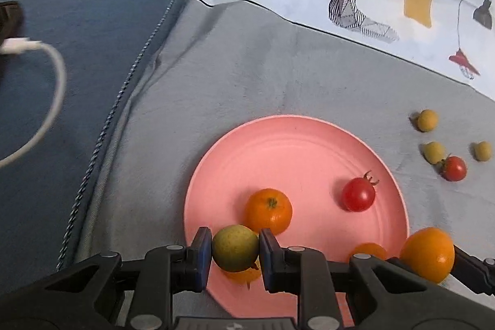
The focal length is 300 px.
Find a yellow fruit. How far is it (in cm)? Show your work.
Position in the image: (234, 248)
Edge pixels: (235, 225), (235, 272)
Span in the image = 272 - 225 = 47 px
True span ≈ 2.1 cm
Distance = focal length · true span / span in the image = 300 · 2.1 / 47 = 13.4 cm
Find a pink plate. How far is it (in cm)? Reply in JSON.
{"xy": [306, 158], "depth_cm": 28.2}
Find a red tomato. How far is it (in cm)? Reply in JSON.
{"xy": [358, 195], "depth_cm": 25.2}
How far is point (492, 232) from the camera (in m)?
0.267
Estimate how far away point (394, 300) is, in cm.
6.4
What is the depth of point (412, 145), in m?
0.320
